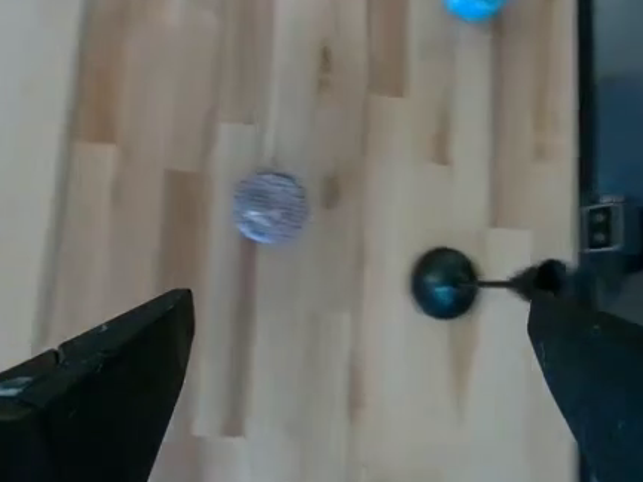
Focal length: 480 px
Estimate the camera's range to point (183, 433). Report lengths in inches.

16.0

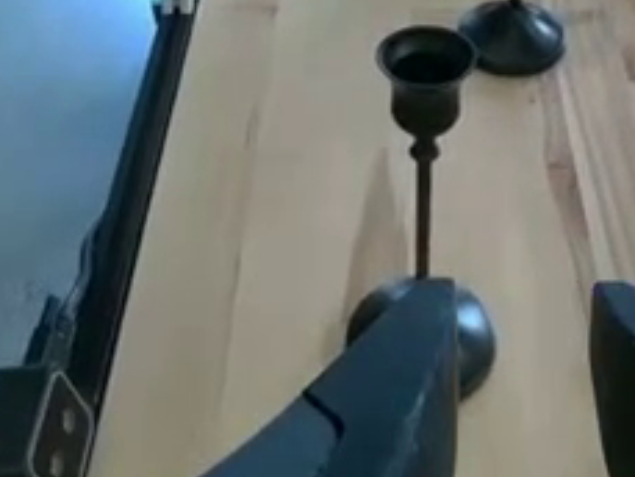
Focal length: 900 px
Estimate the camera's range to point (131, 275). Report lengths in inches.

18.2

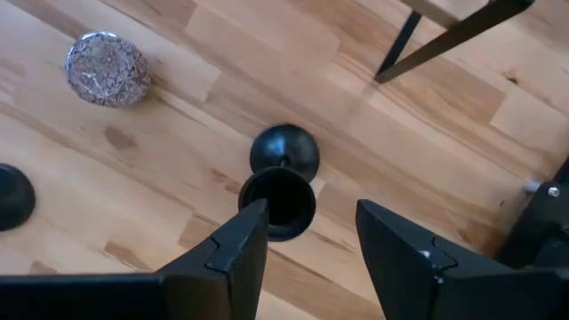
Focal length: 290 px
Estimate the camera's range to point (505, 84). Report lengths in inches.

11.5

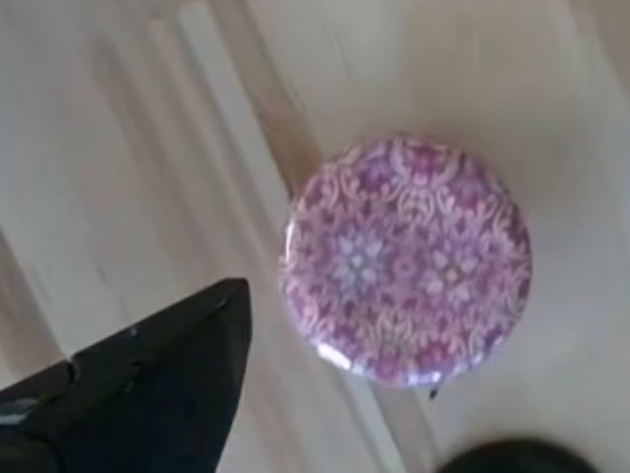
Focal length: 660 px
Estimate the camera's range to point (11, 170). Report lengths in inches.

8.2

